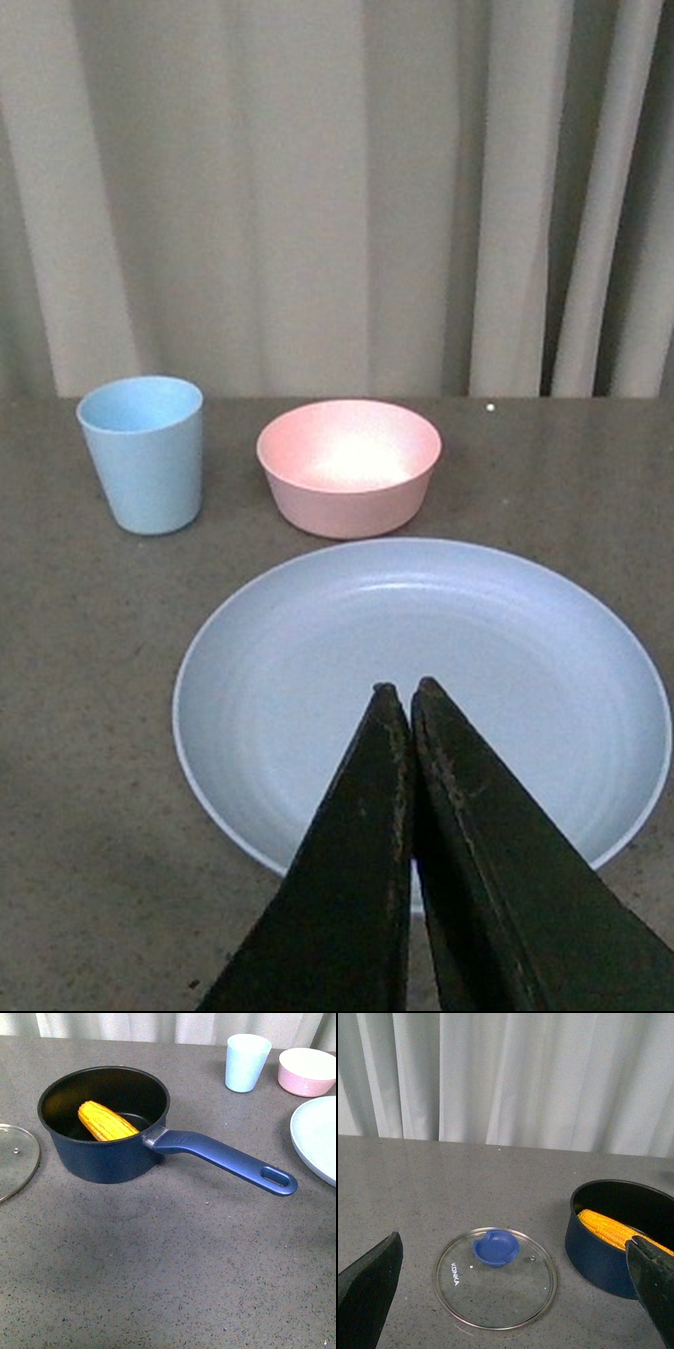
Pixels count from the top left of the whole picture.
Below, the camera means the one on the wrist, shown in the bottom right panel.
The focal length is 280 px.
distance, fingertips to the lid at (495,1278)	299 mm
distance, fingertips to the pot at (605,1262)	288 mm
